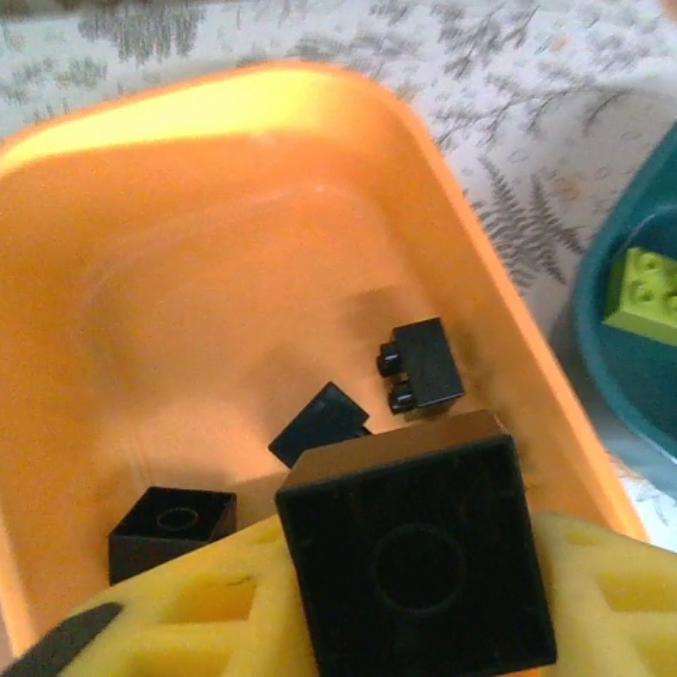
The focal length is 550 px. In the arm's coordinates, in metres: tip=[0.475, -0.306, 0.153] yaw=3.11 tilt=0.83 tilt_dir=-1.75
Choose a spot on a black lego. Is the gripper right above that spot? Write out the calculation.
Black lego: at (415, 557)
Spot straight below the gripper: (432, 540)
Error right in the picture: about -0.006 m
Error up in the picture: about -0.002 m
Picture right, in the arm's axes = (cos(yaw), sin(yaw)) = (cos(3.11), sin(3.11)) = (-1.000, 0.032)
Picture up, in the arm's axes = (-sin(yaw), cos(yaw)) = (-0.032, -1.000)
Move = error right * picture right + error up * picture up = -0.006 * (-1.000, 0.032) + (-0.002) * (-0.032, -1.000) = (0.006, 0.002) m
Goal = tip + move = (0.475, -0.306) + (0.006, 0.002) = (0.481, -0.304) m
Length of the move = sqrt(0.006^2 + 0.002^2) = 0.006 m
Lined up (within 0.02 m)? 0.006 < 0.02, so yes
